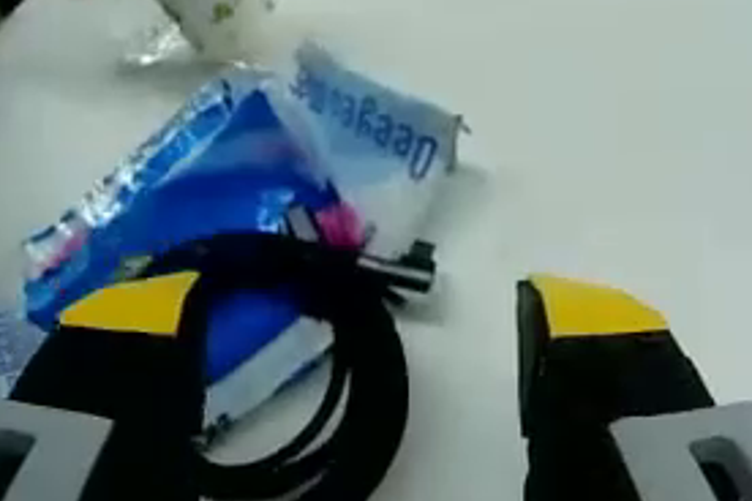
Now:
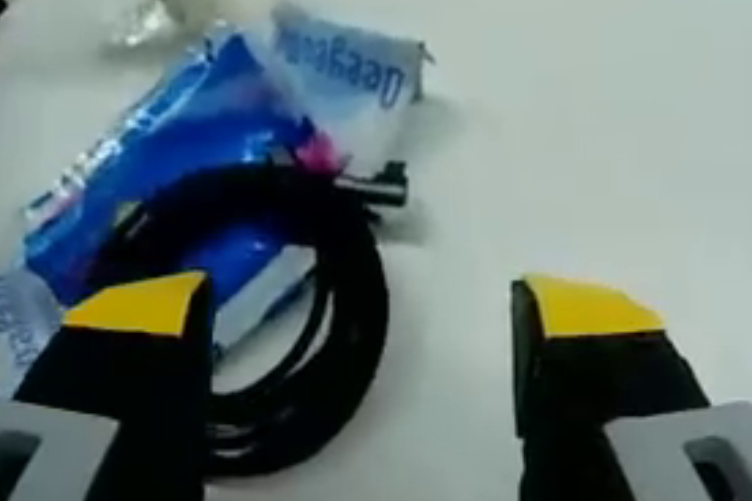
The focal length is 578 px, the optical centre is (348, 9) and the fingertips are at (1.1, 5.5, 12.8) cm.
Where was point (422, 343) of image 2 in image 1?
[443, 428]
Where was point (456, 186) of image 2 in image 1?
[484, 253]
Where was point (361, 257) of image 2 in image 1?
[380, 339]
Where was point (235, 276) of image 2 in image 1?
[246, 342]
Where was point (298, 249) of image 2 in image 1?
[314, 322]
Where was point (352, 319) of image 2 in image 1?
[370, 402]
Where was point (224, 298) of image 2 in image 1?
[232, 364]
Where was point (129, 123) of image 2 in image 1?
[140, 165]
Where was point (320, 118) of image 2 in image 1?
[344, 184]
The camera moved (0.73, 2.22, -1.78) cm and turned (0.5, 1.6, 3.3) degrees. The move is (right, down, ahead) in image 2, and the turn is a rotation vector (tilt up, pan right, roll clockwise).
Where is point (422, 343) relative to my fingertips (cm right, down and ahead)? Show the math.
Match in image 1: (443, 428)
Lens distortion: too large to triangulate
Depth ≈ 15.1 cm
Right of the camera ≈ 2.2 cm
Down from the camera ≈ 10.0 cm
From the fingertips = (right, down, depth) - fingertips = (2.2, 10.0, 15.1) - (1.1, 5.5, 12.8) = (1.1, 4.5, 2.3) cm
Between the fingers? no
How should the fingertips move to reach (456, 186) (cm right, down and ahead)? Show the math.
Match in image 1: (484, 253)
Lens distortion: too large to triangulate
Depth ≈ 19.2 cm
Right of the camera ≈ 3.7 cm
Down from the camera ≈ 6.2 cm
From the fingertips = (right, down, depth) - fingertips = (3.7, 6.2, 19.2) - (1.1, 5.5, 12.8) = (2.6, 0.7, 6.4) cm
Between the fingers? no
